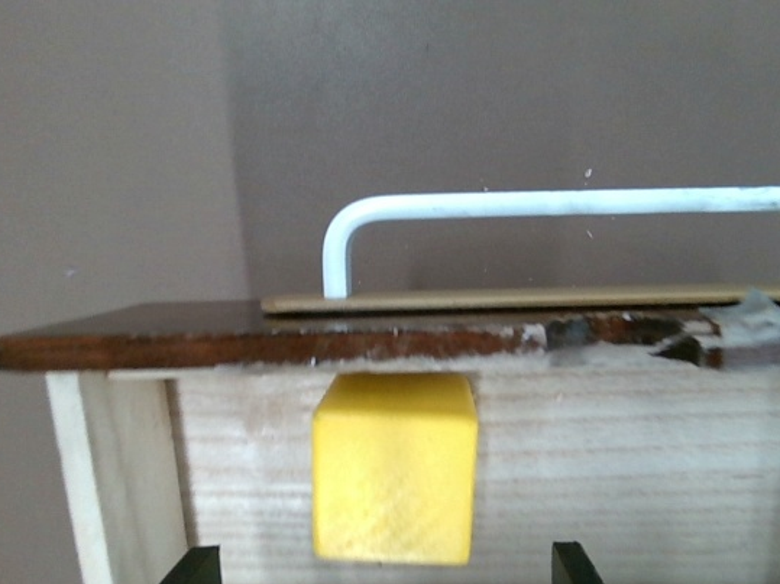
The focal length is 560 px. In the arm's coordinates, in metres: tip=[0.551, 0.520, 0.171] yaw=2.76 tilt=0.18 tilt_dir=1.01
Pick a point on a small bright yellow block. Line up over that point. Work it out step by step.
Small bright yellow block: pixel (394, 471)
Going straight down, the gripper lands at: (387, 552)
Gap right in the picture ≈ 0.003 m
Gap up in the picture ≈ 0.025 m
Picture right, in the arm's axes = (cos(yaw), sin(yaw)) = (cos(2.76), sin(2.76)) = (-0.928, 0.372)
Picture up, in the arm's axes = (-sin(yaw), cos(yaw)) = (-0.372, -0.928)
Move = gap right · picture right + gap up · picture up = 0.003 · (-0.928, 0.372) + 0.025 · (-0.372, -0.928) = (-0.012, -0.022) m
Goal = tip + move = (0.551, 0.520) + (-0.012, -0.022) = (0.539, 0.498) m
Distance to move = √((-0.012)² + (-0.022)²) = 0.025 m
Lined up before moving (within 0.02 m)? 0.025 ≥ 0.02, so no
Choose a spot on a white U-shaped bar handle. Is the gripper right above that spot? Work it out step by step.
White U-shaped bar handle: pixel (596, 203)
Going straight down, the gripper lands at: (387, 552)
Gap right in the picture ≈ 0.062 m
Gap up in the picture ≈ 0.097 m
Picture right, in the arm's axes = (cos(yaw), sin(yaw)) = (cos(2.76), sin(2.76)) = (-0.928, 0.372)
Picture up, in the arm's axes = (-sin(yaw), cos(yaw)) = (-0.372, -0.928)
Move = gap right · picture right + gap up · picture up = 0.062 · (-0.928, 0.372) + 0.097 · (-0.372, -0.928) = (-0.094, -0.067) m
Goal = tip + move = (0.551, 0.520) + (-0.094, -0.067) = (0.457, 0.453) m
Distance to move = √((-0.094)² + (-0.067)²) = 0.115 m
Lined up (within 0.02 m)? 0.115 ≥ 0.02, so no
